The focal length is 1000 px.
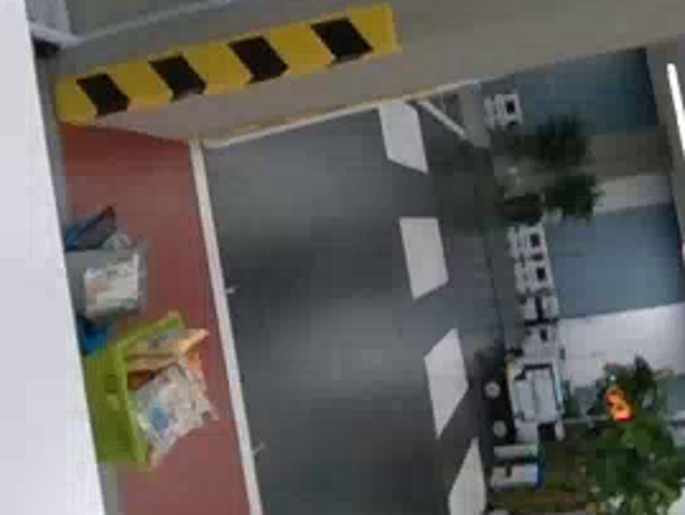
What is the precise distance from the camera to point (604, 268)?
11.55 meters

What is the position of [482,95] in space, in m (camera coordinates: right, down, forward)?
(1.616, -1.898, 11.754)

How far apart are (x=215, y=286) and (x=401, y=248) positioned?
11.697ft

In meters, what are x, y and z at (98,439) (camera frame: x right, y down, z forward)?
(-0.500, 0.370, 2.027)

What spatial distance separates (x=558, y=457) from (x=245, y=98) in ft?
25.09

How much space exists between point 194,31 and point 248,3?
13.5 cm

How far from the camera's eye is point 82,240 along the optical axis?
6.900ft

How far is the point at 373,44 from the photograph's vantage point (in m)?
2.11

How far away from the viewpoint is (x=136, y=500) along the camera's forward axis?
2351 millimetres

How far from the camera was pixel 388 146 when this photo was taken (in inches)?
266.40

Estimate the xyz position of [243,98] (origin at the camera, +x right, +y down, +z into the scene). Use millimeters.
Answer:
(-249, -397, 2462)

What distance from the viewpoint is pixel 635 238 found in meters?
11.48

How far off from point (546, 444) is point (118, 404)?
808.5cm

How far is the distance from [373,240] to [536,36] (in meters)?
3.40

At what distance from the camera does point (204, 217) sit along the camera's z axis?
10.220 feet

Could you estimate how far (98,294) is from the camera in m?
2.10

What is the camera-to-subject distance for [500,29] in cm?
214.9
